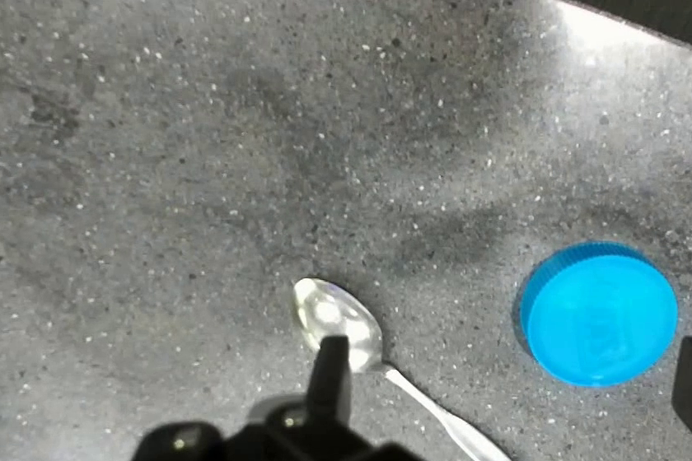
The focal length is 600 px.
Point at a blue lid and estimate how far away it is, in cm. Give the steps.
Location: (600, 308)
Opposite edges: (530, 347), (665, 280)
Span in pixels = √((665 − 530)² + (347 − 280)²) = 151 px
Physical span ≈ 7.0 cm
Depth = focal length × physical span ÷ span in pixels = 600 × 7.0 ÷ 151 = 27.8 cm
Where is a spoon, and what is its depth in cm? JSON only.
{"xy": [332, 314], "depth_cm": 30.5}
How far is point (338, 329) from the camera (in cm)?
30.7
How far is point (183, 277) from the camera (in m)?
0.302
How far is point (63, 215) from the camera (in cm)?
28.9
